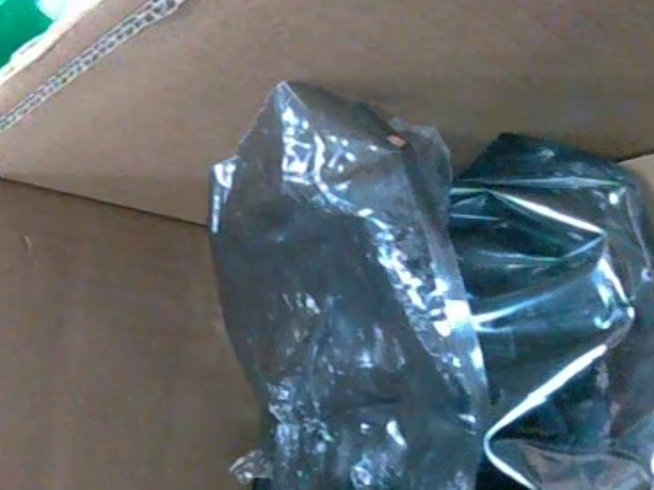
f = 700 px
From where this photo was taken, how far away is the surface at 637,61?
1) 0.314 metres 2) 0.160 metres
2) 0.160 metres
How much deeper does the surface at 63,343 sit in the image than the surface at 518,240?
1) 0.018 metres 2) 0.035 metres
2) 0.035 metres
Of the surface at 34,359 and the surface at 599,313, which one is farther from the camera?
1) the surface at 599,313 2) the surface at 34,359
2) the surface at 34,359
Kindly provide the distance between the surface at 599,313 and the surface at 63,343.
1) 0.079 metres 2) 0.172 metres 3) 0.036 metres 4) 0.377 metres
2) 0.172 metres
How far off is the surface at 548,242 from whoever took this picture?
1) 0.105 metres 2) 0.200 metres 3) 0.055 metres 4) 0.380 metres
2) 0.200 metres
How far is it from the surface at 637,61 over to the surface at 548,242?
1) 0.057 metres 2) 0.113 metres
1) 0.057 metres
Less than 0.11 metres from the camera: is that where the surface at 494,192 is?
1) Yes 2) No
2) No
